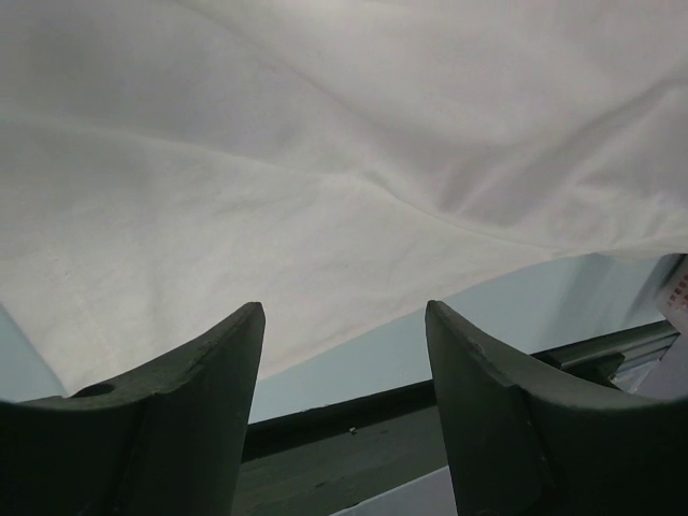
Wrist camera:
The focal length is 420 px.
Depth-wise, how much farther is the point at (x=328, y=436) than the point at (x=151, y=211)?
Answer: 0.160 m
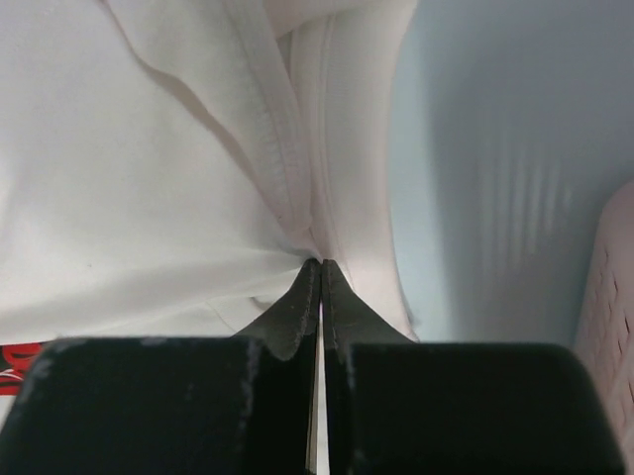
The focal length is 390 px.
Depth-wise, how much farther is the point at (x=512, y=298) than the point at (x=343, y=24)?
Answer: 0.060 m
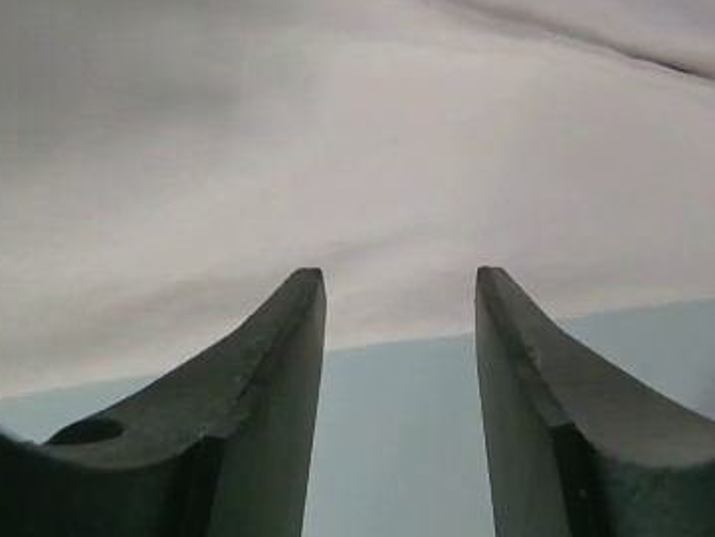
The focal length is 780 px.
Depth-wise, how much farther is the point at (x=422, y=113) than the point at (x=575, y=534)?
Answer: 0.135 m
